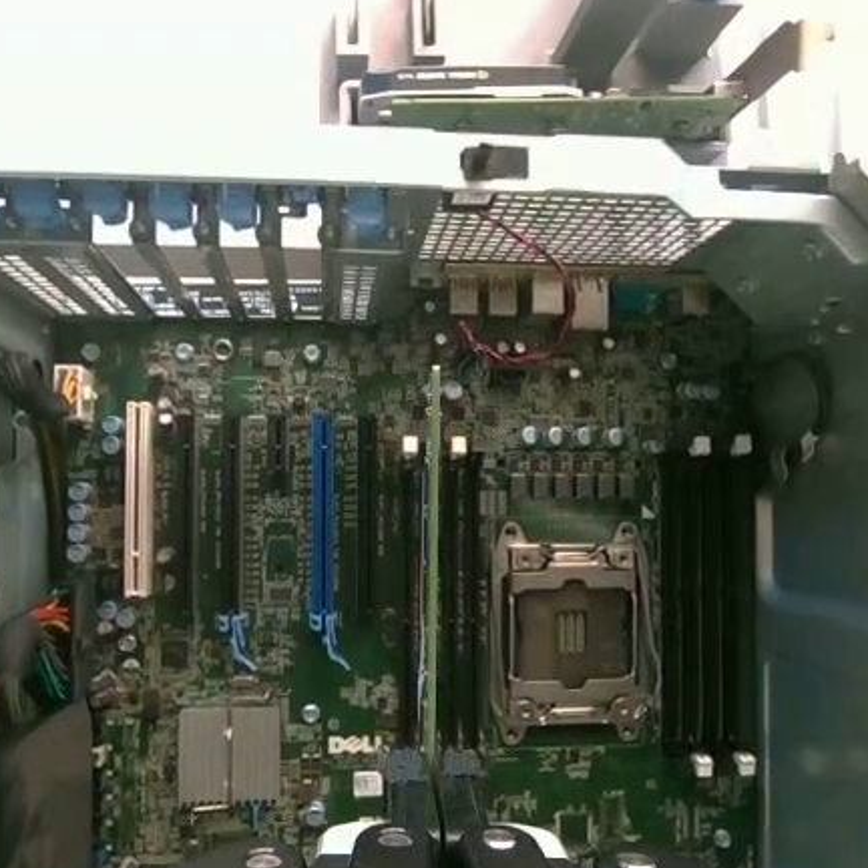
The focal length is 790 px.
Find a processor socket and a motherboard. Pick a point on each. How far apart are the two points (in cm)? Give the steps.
Processor socket: pixel (573, 637), depth ≈ 36.9 cm
Motherboard: pixel (358, 541), depth ≈ 36.3 cm
Offset across the image ≈ 11.0 cm
Depth offset = 36.9 - 36.3 = 0.6 cm
Distance = √(offset across the image² + depth offset²) = √(11.0² + 0.6²) = 11.0 cm
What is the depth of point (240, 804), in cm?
35.4
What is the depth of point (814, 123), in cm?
41.4
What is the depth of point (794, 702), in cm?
34.8
